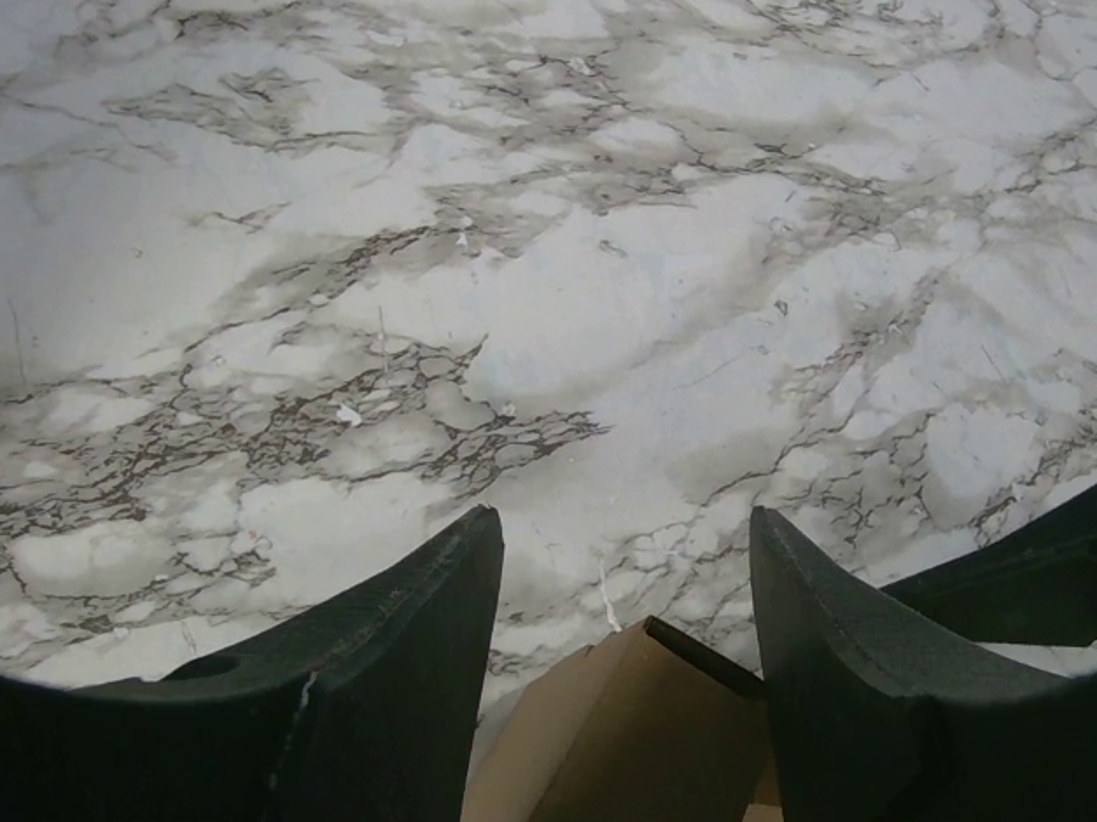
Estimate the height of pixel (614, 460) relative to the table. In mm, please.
0mm.

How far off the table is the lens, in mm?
259mm.

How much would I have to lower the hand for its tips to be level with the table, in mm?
119mm.

